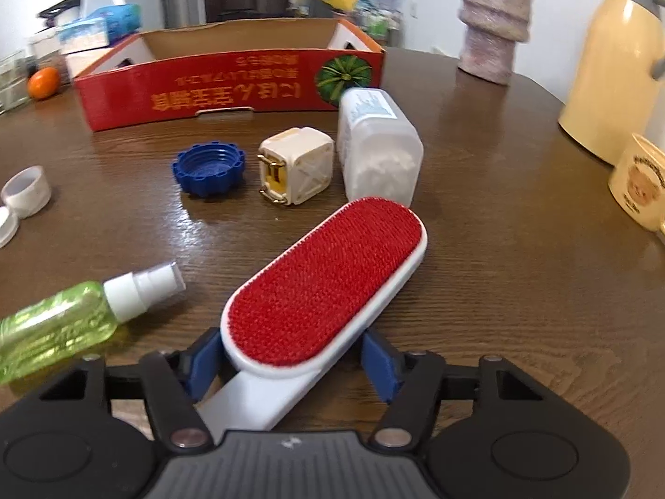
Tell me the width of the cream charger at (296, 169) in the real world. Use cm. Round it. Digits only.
5
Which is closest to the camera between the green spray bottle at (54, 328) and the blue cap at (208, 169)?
green spray bottle
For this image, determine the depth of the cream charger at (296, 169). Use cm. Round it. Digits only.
22
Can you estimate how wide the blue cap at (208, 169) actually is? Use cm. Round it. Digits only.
5
